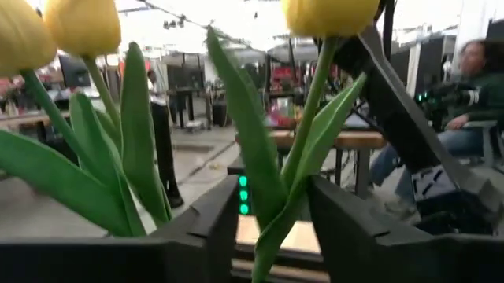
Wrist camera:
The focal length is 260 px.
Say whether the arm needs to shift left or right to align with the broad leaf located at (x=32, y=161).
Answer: left
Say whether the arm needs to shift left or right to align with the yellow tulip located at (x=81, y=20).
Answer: left
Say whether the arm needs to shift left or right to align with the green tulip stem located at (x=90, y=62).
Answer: left
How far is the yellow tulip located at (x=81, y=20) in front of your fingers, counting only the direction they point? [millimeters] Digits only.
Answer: 24
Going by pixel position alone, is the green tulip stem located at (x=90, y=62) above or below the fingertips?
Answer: above
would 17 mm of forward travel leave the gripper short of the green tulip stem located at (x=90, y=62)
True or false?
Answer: true
